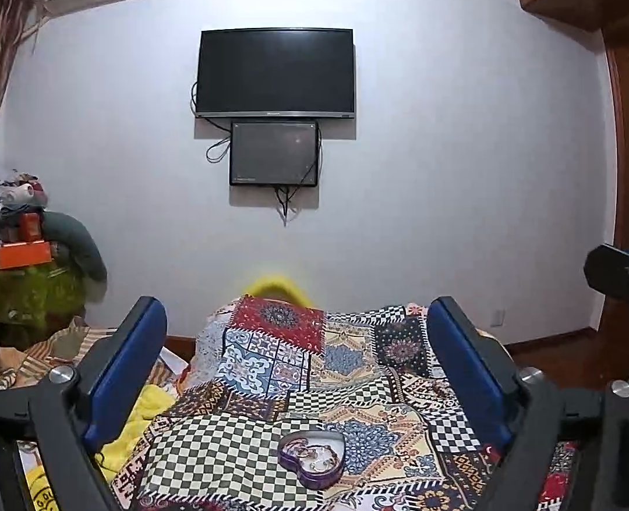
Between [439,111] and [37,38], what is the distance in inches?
94.40

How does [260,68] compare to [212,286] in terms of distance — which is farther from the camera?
[212,286]

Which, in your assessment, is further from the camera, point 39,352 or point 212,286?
point 212,286

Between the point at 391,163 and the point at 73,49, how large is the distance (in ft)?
6.128

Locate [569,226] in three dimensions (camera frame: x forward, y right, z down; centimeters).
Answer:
(174.3, 152.3, -11.5)

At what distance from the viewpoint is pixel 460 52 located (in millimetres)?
1528

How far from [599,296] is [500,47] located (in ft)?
5.596

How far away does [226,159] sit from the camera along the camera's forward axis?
62.75 inches

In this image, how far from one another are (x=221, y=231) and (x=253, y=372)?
1.028 metres

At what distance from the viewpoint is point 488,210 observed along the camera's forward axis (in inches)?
66.88

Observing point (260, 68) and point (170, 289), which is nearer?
point (260, 68)

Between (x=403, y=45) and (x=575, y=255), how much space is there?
5.253 ft

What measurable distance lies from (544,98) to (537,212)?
657mm

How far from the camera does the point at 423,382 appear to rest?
2.376 ft

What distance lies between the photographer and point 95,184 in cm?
157.8

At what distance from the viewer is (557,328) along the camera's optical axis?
1895 millimetres

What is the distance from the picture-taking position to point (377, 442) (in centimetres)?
51.7

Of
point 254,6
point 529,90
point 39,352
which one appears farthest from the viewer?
point 529,90

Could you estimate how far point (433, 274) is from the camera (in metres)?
1.756

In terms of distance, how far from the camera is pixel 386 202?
1667mm

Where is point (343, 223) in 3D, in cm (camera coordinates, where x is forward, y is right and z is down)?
(168.0, 13.8, -15.1)

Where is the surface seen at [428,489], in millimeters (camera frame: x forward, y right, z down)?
(372, 147, 306)

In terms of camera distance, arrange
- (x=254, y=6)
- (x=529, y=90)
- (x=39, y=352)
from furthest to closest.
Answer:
1. (x=529, y=90)
2. (x=254, y=6)
3. (x=39, y=352)
